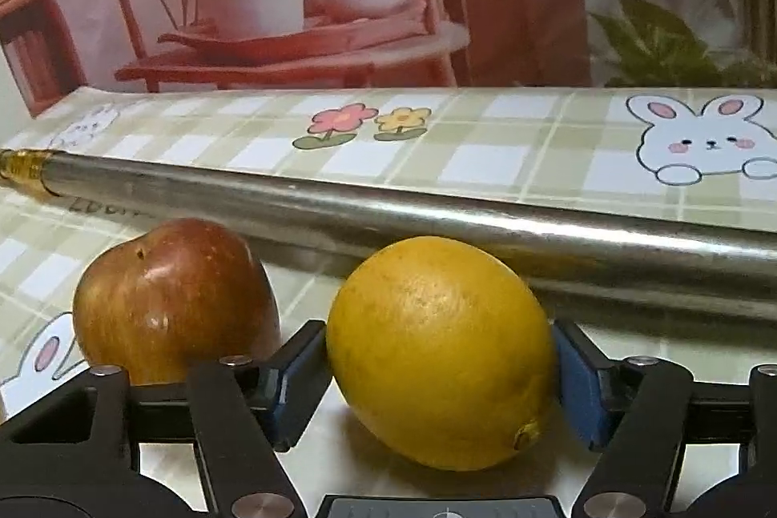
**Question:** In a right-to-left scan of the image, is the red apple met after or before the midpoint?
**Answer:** after

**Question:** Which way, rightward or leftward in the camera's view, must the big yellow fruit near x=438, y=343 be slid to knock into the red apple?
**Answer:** leftward

